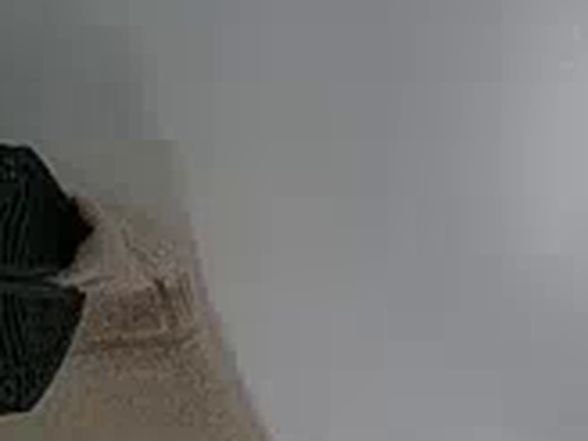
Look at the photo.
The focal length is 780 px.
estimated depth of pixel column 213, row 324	25.8 cm
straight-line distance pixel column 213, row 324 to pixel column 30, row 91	9.7 cm
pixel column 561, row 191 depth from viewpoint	27.7 cm
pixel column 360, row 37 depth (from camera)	21.8 cm
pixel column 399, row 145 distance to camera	24.3 cm
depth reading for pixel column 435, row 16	22.2 cm
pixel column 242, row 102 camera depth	21.8 cm
